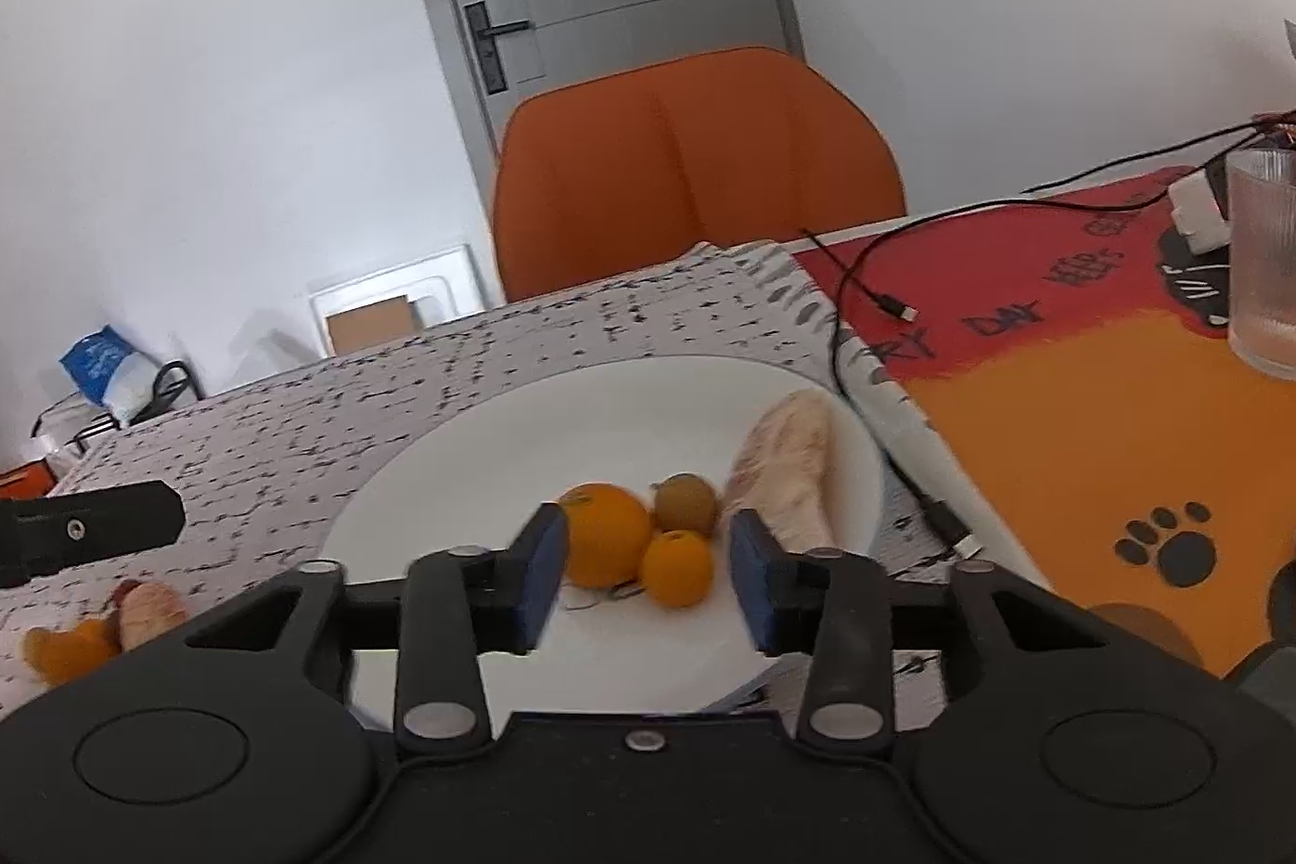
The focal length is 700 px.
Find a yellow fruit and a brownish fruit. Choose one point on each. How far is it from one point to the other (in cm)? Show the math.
Yellow fruit: at (607, 520), depth ≈ 22.9 cm
Brownish fruit: at (684, 498), depth ≈ 23.9 cm
Gap in the image plane ≈ 2.7 cm
Depth gap = 23.9 - 22.9 = 1.0 cm
Total distance = √(gap in the image plane² + depth gap²) = √(2.7² + 1.0²) = 2.9 cm
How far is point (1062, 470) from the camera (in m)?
0.242
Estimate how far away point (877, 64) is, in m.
1.277
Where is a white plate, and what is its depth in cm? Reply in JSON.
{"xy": [637, 423], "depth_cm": 30.7}
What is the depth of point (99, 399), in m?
1.517
